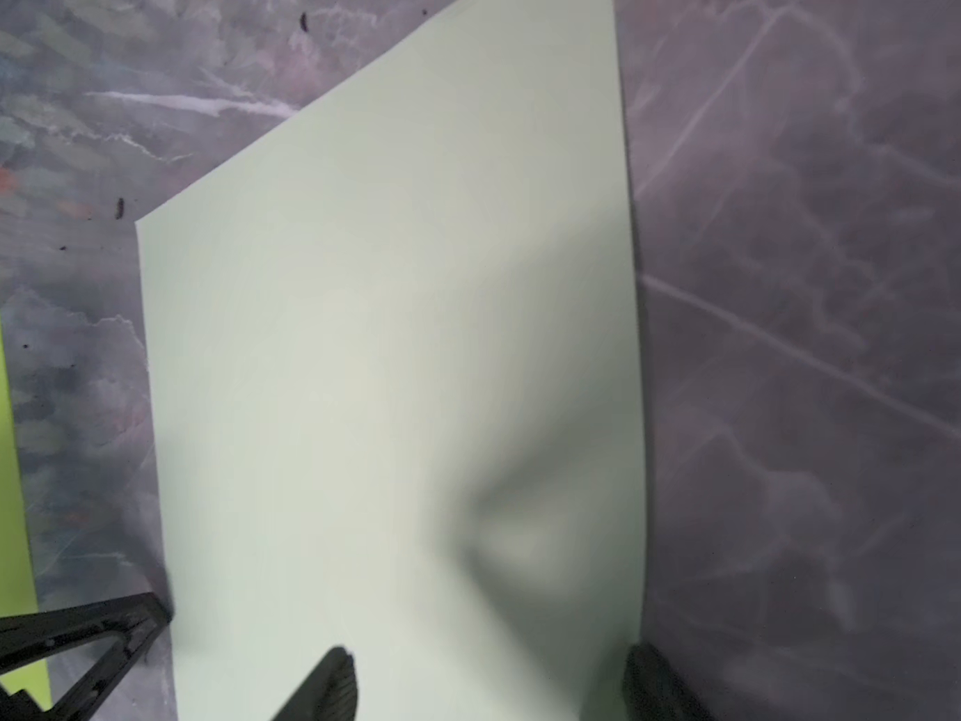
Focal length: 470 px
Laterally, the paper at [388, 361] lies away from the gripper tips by 0.024m to the left.
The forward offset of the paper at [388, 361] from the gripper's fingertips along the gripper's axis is 0.052m.
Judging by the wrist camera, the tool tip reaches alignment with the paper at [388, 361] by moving up.
